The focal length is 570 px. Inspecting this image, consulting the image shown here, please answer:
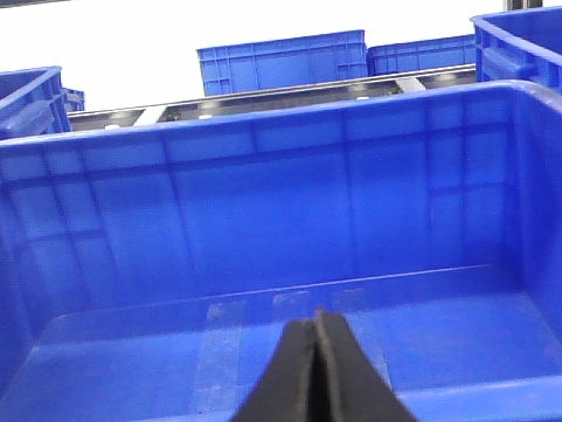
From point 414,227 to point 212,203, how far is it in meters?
0.17

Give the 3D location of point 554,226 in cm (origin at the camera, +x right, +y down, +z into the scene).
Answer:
(18.4, 1.0, 37.8)

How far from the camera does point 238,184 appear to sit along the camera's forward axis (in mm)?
453

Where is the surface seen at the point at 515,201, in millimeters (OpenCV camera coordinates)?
(183, -7, 438)

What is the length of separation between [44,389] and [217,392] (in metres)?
0.13

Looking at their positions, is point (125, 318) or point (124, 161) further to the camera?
point (125, 318)

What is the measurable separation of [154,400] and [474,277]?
267mm

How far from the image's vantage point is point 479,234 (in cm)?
46.8

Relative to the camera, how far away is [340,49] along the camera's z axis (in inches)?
53.49

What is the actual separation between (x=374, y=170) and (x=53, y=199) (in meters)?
0.25

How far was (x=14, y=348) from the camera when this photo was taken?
448 millimetres

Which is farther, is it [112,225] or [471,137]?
[112,225]

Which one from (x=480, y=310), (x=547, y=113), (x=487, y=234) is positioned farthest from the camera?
(x=487, y=234)

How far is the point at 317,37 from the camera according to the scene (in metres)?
1.35

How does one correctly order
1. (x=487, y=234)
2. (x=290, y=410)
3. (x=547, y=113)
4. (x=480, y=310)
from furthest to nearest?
(x=487, y=234) → (x=480, y=310) → (x=547, y=113) → (x=290, y=410)

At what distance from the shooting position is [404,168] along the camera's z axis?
44.6 centimetres

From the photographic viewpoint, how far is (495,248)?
0.47m

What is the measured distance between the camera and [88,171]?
0.45 m

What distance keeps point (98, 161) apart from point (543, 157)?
32.5 cm

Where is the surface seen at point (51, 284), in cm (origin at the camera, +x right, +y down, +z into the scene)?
(-18.9, 6.1, 48.9)

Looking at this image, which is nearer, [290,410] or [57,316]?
[290,410]

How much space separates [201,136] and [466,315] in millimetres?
242

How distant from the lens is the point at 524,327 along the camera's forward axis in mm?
405
